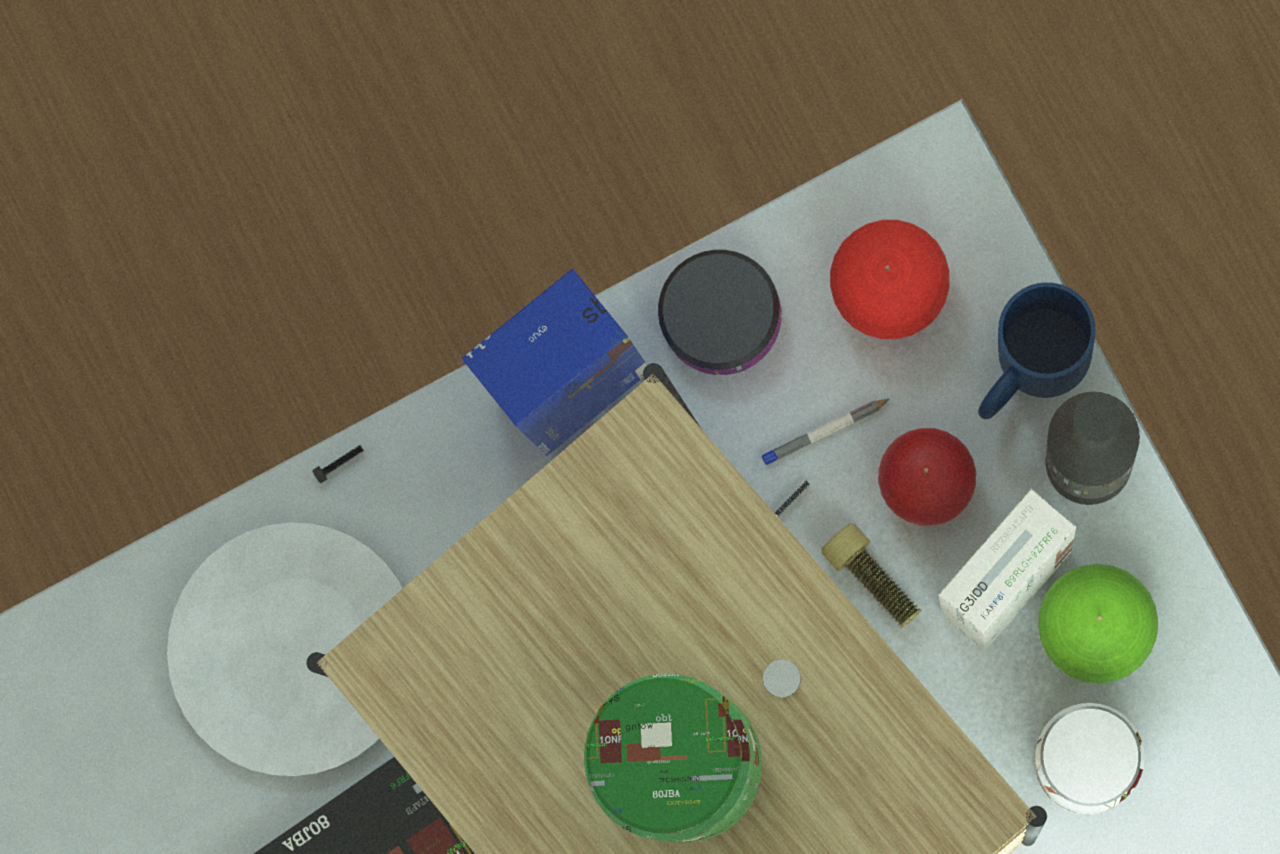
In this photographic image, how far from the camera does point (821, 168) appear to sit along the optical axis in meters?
3.359

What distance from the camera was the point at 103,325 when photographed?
3.410 m

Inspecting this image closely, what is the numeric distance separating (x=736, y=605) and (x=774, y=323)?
0.694 metres

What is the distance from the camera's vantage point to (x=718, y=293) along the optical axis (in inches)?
97.73

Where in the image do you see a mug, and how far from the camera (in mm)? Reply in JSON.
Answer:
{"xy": [1041, 345], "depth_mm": 2486}

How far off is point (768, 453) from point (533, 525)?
688mm

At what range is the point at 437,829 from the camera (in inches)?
97.14

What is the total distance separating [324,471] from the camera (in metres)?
2.522

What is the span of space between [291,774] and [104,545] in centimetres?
93.9

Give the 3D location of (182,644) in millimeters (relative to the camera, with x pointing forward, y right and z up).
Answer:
(2511, -322, -153)

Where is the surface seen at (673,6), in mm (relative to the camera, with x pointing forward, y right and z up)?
(3394, 32, 400)

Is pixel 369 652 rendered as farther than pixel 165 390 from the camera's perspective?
No

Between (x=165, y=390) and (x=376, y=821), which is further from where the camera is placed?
(x=165, y=390)

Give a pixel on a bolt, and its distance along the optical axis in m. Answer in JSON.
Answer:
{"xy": [336, 464], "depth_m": 2.522}

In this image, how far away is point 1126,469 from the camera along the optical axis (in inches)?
92.16

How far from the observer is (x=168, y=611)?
252.8 centimetres

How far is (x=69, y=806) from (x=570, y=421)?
1.474 feet

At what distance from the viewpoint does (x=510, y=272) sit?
337.6 cm

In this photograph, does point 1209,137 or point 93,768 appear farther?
point 1209,137
